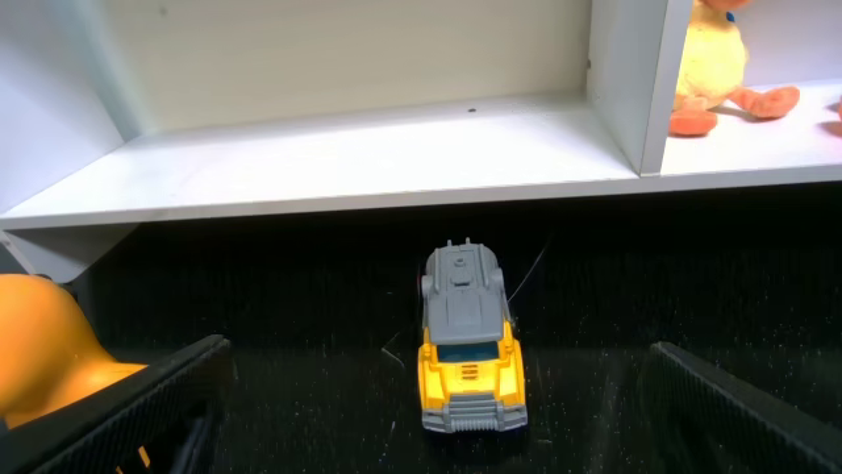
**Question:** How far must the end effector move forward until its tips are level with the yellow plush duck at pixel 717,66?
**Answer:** about 0.287 m

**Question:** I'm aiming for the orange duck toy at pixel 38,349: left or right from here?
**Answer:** left

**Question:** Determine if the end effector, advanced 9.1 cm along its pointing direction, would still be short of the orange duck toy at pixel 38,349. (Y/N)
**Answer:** N

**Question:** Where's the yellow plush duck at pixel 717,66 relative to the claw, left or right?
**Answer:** right

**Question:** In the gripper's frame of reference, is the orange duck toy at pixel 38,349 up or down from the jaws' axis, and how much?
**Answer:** down 0.055 m

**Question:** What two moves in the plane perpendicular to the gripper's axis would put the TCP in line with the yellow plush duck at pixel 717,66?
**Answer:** right 0.212 m; up 0.048 m

